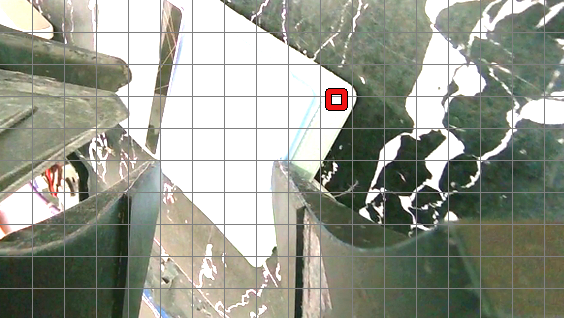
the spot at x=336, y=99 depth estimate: 129 mm
